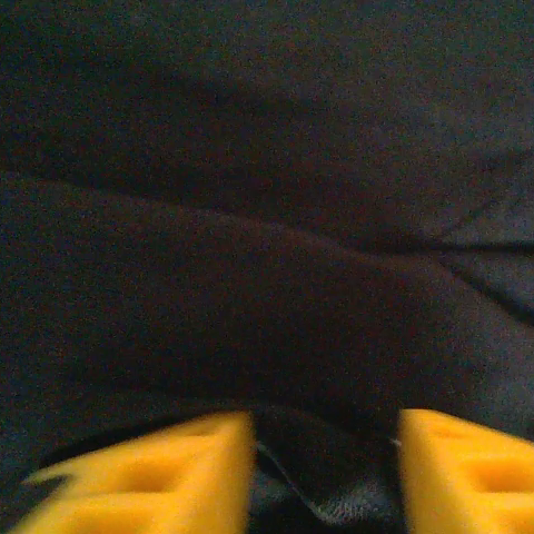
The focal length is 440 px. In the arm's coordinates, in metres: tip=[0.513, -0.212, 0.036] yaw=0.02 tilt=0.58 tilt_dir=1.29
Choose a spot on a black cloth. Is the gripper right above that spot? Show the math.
Black cloth: pixel (347, 211)
Where the gripper would land: (319, 420)
Offset right in the picture: about 0.009 m
Offset up in the picture: about 0.052 m
Picture right, in the arm's axes = (cos(yaw), sin(yaw)) = (cos(0.02), sin(0.02)) = (1.000, 0.020)
Picture up, in the arm's axes = (-sin(yaw), cos(yaw)) = (-0.020, 1.000)
Move = offset right * picture right + offset up * picture up = 0.009 * (1.000, 0.020) + 0.052 * (-0.020, 1.000) = (0.008, 0.052) m
Target = tip + move = (0.513, -0.212) + (0.008, 0.052) = (0.521, -0.160) m
Length of the move = sqrt(0.008^2 + 0.052^2) = 0.053 m
Lined up (within 0.02 m)? 0.053 >= 0.02, so no
